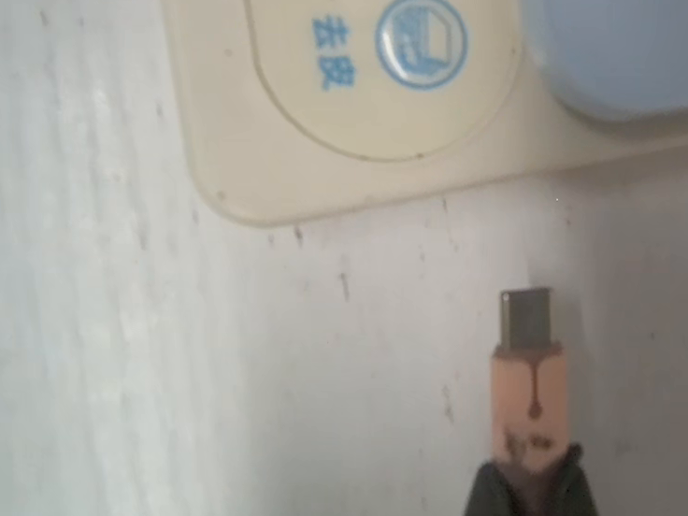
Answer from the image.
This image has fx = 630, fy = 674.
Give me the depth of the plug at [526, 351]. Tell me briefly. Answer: Around 0.094 m.
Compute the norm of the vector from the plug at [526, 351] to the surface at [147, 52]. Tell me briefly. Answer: Around 0.072 m, point to point.
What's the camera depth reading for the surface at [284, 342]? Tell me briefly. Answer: I'd estimate 0.111 m.
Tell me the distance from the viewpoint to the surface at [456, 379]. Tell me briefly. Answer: 0.110 m, roughly.
